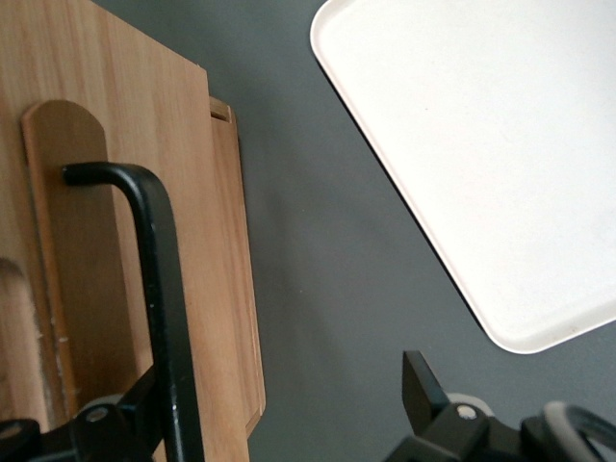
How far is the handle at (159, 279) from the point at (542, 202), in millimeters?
338 mm.
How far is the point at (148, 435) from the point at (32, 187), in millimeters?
88 mm.
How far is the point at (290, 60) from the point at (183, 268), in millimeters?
267 mm.
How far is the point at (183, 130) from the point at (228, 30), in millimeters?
233 mm.
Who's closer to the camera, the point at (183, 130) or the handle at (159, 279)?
The handle at (159, 279).
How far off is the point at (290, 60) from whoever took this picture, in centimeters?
37.3 cm.
